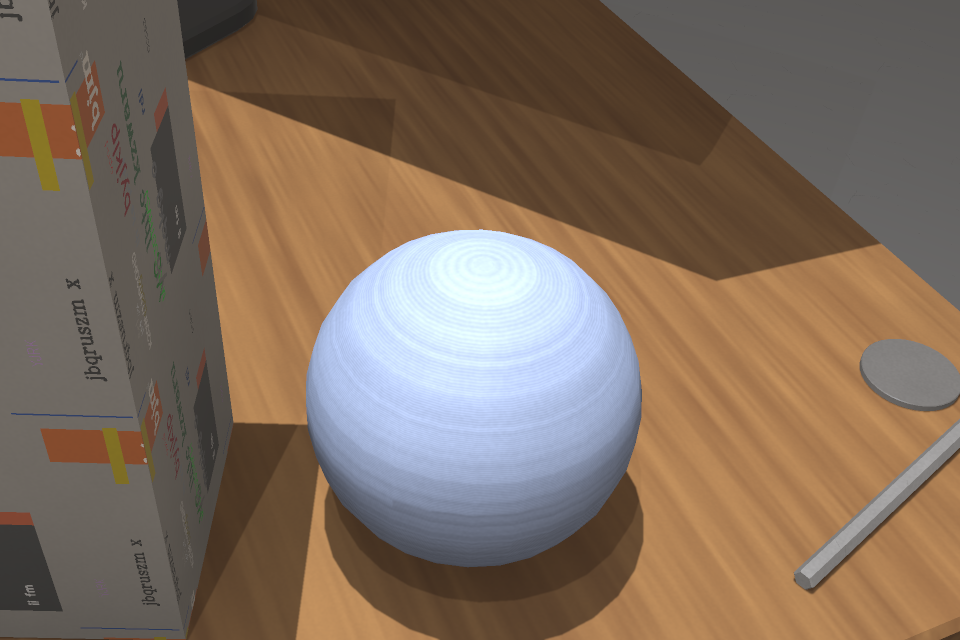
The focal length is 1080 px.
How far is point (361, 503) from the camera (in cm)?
19.8
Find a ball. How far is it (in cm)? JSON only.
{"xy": [473, 398], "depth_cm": 18.4}
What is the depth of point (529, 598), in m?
0.22
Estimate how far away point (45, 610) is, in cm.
20.1
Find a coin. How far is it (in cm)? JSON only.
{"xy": [910, 374], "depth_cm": 27.6}
